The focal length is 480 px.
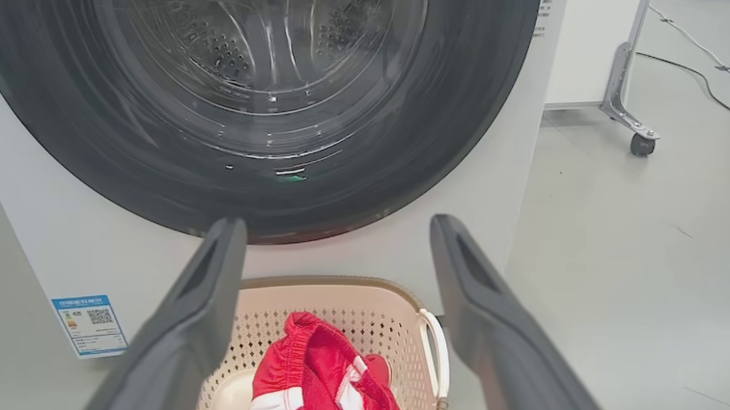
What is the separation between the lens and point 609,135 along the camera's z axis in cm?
121.4

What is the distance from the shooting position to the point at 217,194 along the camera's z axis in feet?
1.526

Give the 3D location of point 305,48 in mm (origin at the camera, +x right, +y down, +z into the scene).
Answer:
(-59, -157, 468)

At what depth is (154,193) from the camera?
45.2cm

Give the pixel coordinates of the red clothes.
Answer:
(315,398)

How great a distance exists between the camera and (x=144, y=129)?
1.431 ft

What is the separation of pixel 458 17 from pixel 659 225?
0.721m

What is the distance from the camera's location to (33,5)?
34.4 cm

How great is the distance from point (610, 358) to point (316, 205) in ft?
1.513

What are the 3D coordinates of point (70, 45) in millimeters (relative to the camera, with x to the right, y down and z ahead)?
(-255, -136, 382)

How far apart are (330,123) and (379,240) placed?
162 millimetres

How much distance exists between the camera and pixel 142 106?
43.5 centimetres

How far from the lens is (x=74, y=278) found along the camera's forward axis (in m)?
0.536

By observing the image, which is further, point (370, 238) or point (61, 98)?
point (370, 238)

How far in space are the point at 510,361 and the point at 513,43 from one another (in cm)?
38.9

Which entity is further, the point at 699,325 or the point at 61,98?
the point at 699,325

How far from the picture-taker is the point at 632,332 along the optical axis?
2.336 feet
